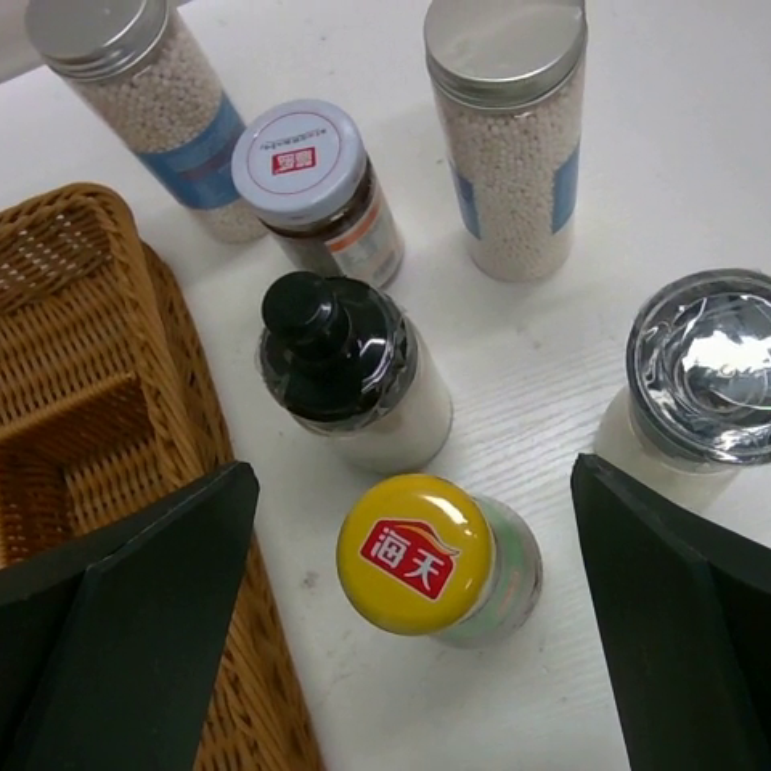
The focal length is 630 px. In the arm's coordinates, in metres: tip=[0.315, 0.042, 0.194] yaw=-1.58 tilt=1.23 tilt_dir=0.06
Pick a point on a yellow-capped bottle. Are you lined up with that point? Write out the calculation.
Yellow-capped bottle: pixel (418, 554)
Where the gripper would land if it went straight down: (411, 472)
Gap right in the picture ~ 0.005 m
Gap up in the picture ~ -0.021 m
Picture right, in the arm's axes = (cos(yaw), sin(yaw)) = (cos(-1.58), sin(-1.58)) = (-0.009, -1.000)
Picture up, in the arm's axes = (-sin(yaw), cos(yaw)) = (1.000, -0.009)
Move = gap right * picture right + gap up * picture up = 0.005 * (-0.009, -1.000) + (-0.021) * (1.000, -0.009) = (-0.021, -0.005) m
Goal = tip + move = (0.315, 0.042) + (-0.021, -0.005) = (0.294, 0.037) m
Distance to move = sqrt((-0.021)**2 + (-0.005)**2) = 0.022 m
Lined up (within 0.02 m)? 0.022 >= 0.02, so no
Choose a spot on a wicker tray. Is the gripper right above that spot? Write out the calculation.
Wicker tray: pixel (61, 273)
Where the gripper would land if it went straight down: (411, 472)
Gap right in the picture ~ -0.250 m
Gap up in the picture ~ 0.167 m
Picture right, in the arm's axes = (cos(yaw), sin(yaw)) = (cos(-1.58), sin(-1.58)) = (-0.009, -1.000)
Picture up, in the arm's axes = (-sin(yaw), cos(yaw)) = (1.000, -0.009)
Move = gap right * picture right + gap up * picture up = -0.250 * (-0.009, -1.000) + 0.167 * (1.000, -0.009) = (0.169, 0.248) m
Goal = tip + move = (0.315, 0.042) + (0.169, 0.248) = (0.484, 0.290) m
Distance to move = sqrt(0.169**2 + 0.248**2) = 0.300 m
Lined up (within 0.02 m)? 0.300 >= 0.02, so no
